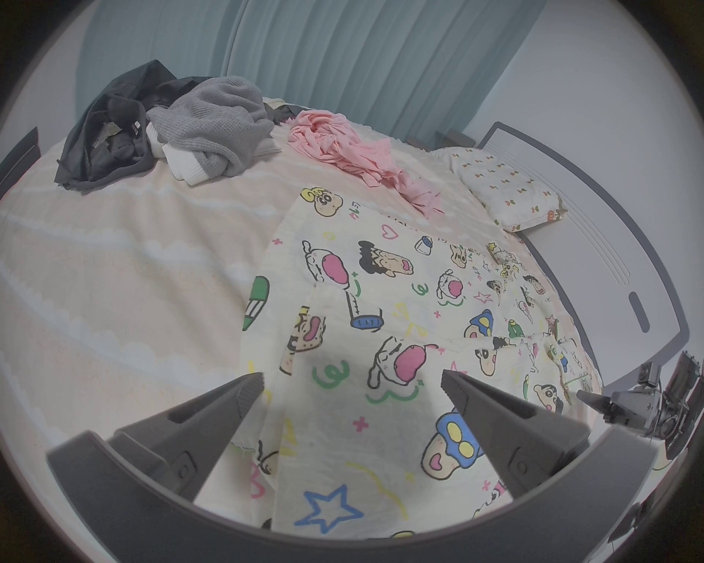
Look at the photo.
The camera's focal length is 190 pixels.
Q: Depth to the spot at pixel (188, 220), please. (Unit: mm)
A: It's 125mm away.
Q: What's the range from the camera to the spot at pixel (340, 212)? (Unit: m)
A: Depth: 0.196m.
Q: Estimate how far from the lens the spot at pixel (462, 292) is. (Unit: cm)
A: 20.2cm or so.
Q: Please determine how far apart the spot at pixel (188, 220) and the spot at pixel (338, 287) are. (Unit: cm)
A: 14.0cm
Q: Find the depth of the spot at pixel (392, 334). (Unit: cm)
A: The depth is 13.6cm.
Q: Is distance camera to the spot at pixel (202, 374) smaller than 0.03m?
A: no
